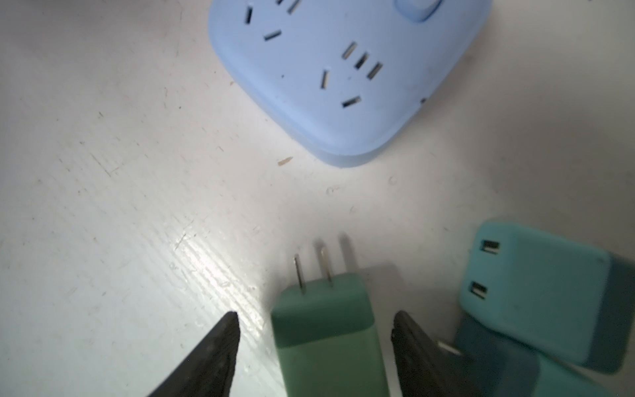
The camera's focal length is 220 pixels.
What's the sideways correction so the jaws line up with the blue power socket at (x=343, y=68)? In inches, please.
0.5 right
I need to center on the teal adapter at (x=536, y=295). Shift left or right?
right
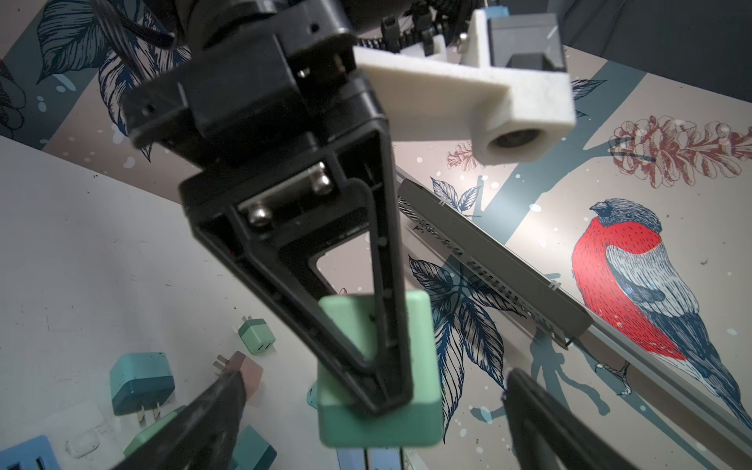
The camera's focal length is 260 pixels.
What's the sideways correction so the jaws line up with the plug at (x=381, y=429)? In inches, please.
0.1 right
